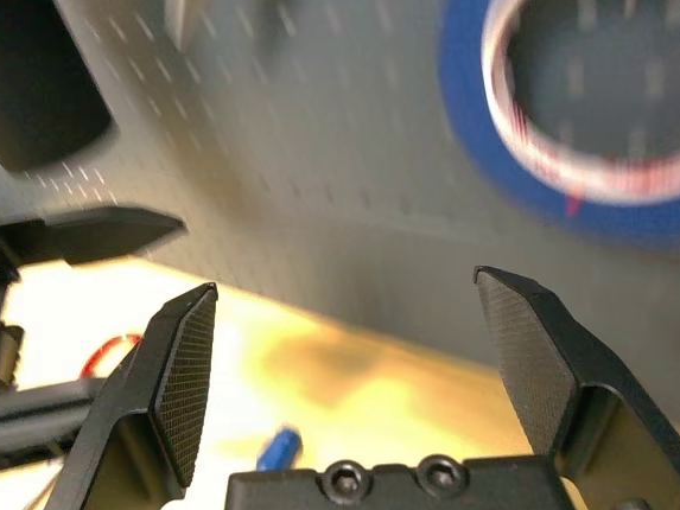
(1) Let me know the depth of the surface at (523, 400). Use centimetres.
Solution: 10.5 cm.
(2) Depth ordering question: the surface at (254, 501) in front of the surface at (166, 484) relative to the camera? (yes/no)
Solution: Yes.
(3) I'd like the distance from the camera to the surface at (131, 368). Use centimetres.
Solution: 8.9 cm.
